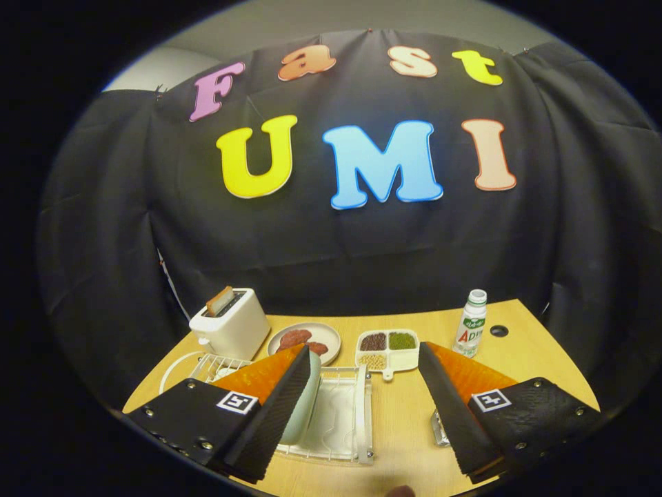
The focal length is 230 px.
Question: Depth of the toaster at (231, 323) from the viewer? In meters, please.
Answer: The camera is 0.472 meters from the toaster at (231, 323).

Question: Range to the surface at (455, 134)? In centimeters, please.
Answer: Close to 54.4 centimeters.

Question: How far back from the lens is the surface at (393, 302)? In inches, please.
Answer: Maybe 29.0 inches.

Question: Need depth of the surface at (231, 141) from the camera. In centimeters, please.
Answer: The depth is 66.1 centimeters.

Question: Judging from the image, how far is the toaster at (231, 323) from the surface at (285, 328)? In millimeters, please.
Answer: Roughly 179 millimeters.

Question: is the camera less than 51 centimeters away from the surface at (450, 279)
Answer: nope

